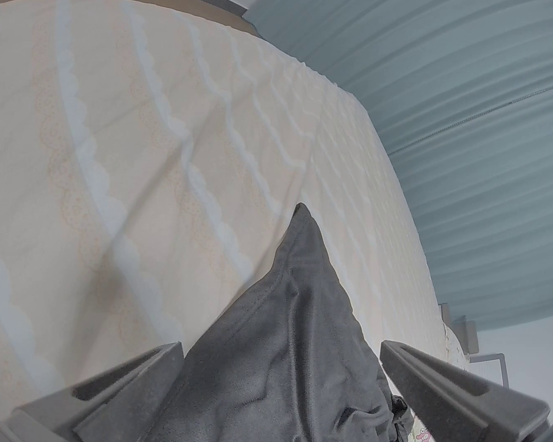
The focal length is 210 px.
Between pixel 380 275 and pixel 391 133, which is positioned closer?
pixel 380 275

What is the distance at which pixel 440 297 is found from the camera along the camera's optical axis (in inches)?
57.42

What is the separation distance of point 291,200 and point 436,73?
1501 mm

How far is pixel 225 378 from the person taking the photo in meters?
0.12

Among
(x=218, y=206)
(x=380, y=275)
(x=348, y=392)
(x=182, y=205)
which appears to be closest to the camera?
(x=182, y=205)

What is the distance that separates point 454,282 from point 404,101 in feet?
4.52

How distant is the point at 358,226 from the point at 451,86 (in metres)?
1.36

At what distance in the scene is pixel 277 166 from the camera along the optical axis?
258mm

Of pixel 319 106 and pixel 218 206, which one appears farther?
pixel 319 106

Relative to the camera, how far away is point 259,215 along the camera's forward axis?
206 mm

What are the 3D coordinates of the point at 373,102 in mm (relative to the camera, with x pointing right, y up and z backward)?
(634, 797, -1271)

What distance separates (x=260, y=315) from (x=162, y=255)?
8.6 cm

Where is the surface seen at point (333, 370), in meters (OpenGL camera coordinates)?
(0.065, -0.167, -0.203)

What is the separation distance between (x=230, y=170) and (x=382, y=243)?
0.41 meters

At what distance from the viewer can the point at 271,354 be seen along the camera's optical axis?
0.15m

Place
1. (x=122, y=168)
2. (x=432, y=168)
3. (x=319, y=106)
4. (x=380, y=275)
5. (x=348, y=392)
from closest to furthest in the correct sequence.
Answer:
1. (x=122, y=168)
2. (x=348, y=392)
3. (x=380, y=275)
4. (x=319, y=106)
5. (x=432, y=168)

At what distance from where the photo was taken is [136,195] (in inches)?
4.97

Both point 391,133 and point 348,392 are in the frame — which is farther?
point 391,133

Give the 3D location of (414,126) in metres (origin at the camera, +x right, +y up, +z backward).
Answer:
(0.875, 0.619, -1.179)

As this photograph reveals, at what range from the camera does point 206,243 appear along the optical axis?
0.15 meters

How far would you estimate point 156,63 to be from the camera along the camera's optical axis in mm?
167

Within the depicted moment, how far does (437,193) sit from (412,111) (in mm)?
554

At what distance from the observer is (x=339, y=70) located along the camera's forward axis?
4.281ft
